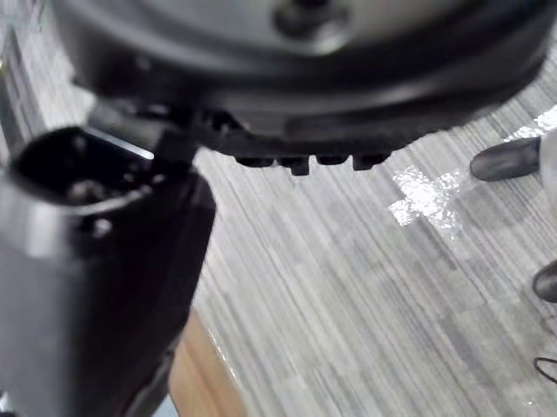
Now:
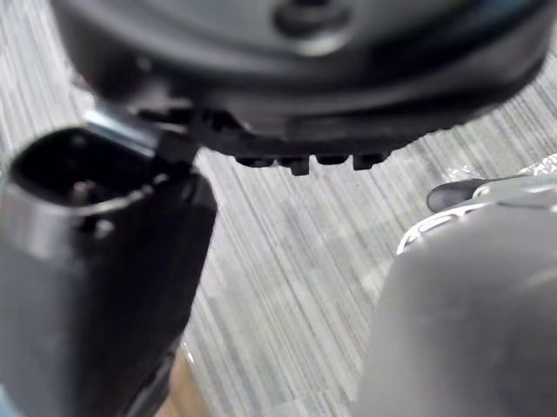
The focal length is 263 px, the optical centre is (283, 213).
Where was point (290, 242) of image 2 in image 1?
[279, 243]
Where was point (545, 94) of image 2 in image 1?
hidden
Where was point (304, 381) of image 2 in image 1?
[302, 360]
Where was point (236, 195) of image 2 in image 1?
[235, 206]
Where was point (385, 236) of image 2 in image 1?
[353, 233]
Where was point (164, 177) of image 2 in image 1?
on the gripper
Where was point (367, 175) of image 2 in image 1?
[333, 183]
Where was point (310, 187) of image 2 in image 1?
[290, 196]
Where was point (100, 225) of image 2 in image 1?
on the gripper
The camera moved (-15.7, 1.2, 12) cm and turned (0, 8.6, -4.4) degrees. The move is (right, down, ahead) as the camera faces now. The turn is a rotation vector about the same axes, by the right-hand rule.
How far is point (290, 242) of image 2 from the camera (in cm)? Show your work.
In image 1: (279, 243)
Lens distortion: small
Without the rotation = (279, 243) rotated by (0, -8.6, 4.4) degrees = (237, 241)
Disparity in x = 237 - 290 = -53 px
Pixels from centre = 237 - 283 = -46 px
Depth = (focal length × move right - pixels from centre × move ahead) / disparity = (263 × (-15.7) - (-46) × 12) / (-53) = (-4129.1 - (-552)) / (-53) = -3577.1 / (-53) = 67.5 cm
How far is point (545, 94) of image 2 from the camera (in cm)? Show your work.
In image 1: hidden, so can't triangulate
Depth ≈ 46.3 cm
